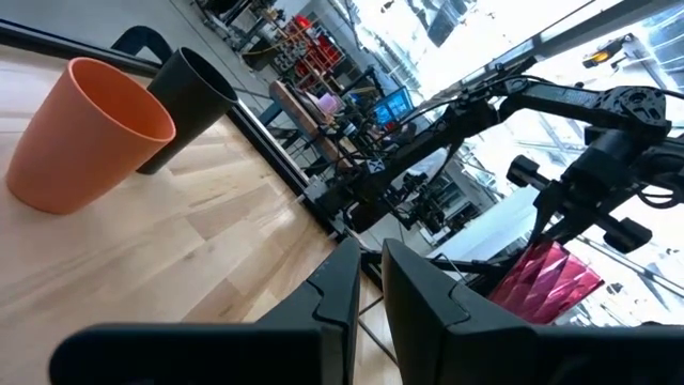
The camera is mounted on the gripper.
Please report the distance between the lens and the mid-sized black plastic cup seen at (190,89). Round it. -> Its depth is about 33 centimetres.
